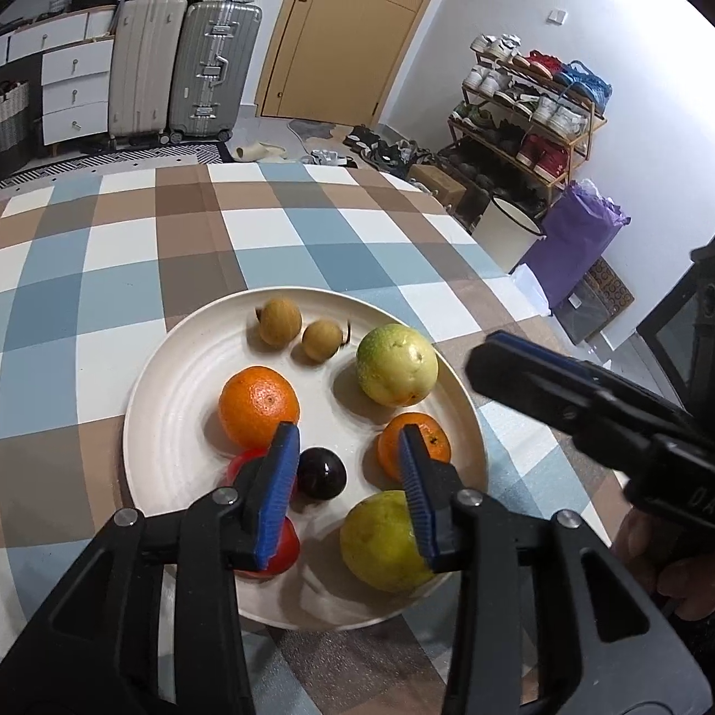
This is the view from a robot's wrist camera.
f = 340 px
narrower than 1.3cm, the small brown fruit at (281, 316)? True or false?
False

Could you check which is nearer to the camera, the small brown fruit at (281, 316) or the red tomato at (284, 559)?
The red tomato

